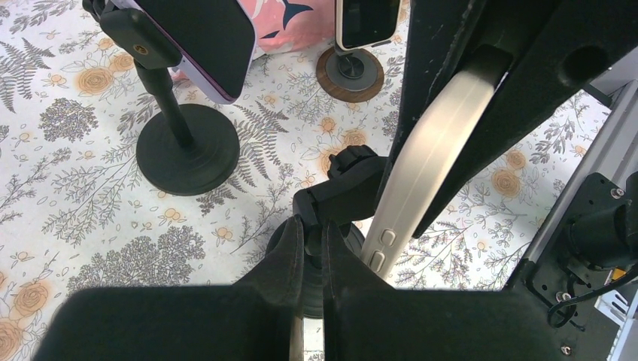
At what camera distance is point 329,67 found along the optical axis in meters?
0.433

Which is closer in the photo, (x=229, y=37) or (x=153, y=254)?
(x=229, y=37)

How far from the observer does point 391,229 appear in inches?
3.54

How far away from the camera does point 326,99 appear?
1.390 ft

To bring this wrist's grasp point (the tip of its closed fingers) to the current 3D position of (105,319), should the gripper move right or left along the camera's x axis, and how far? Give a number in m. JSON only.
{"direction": "left", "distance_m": 0.019}

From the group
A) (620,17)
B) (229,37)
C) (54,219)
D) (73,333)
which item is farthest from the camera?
(54,219)

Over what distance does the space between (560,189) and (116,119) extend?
1.843 ft

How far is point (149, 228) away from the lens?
1.107 ft

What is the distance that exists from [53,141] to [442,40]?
427mm

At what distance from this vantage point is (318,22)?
42.2 centimetres

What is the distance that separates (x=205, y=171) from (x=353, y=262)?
11.59 inches

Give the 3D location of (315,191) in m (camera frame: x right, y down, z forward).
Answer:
(-0.002, 0.003, 0.148)

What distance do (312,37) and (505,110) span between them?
39.6cm

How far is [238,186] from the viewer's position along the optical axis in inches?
14.44

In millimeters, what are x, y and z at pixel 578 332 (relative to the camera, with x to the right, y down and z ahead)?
(283, 162, 350)

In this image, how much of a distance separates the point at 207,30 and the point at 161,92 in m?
0.086

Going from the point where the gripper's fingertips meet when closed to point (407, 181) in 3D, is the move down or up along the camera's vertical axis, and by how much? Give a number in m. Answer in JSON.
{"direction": "up", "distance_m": 0.019}

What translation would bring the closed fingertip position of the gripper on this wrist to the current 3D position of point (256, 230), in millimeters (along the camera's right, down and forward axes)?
(-68, 32, 202)

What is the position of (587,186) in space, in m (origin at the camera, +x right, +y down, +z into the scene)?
(0.348, 0.003, 0.417)

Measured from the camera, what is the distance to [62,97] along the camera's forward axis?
37.7 cm

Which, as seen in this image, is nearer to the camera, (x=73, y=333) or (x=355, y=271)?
(x=73, y=333)

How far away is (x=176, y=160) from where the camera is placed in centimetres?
35.0

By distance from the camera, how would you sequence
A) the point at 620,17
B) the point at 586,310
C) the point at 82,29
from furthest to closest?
the point at 82,29 > the point at 586,310 > the point at 620,17

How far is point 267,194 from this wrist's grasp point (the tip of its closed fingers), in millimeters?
226

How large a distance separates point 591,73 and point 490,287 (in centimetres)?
34.5

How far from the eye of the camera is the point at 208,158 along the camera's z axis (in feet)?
1.170

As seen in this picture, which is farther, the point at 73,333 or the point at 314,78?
the point at 314,78
